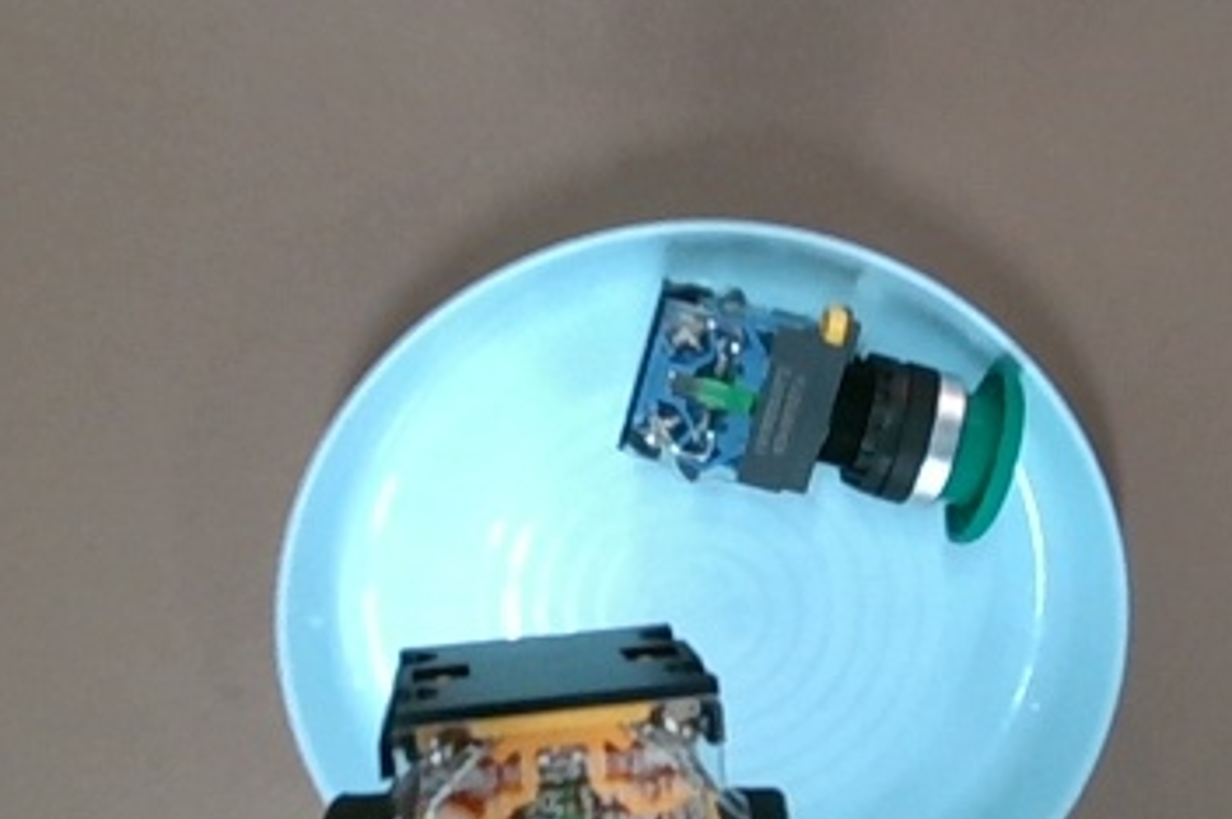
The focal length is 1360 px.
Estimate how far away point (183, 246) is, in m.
0.293
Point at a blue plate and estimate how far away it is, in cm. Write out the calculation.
Position in the image: (918, 680)
Edges: (319, 450), (1124, 652)
Apparent size = √((1124 - 319)² + (652 - 450)²) = 830 px
True size ≈ 17.9 cm
Distance = focal length × true size / apparent size = 1360 × 17.9 / 830 = 29.3 cm
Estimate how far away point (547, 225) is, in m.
0.291
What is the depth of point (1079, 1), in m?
0.279
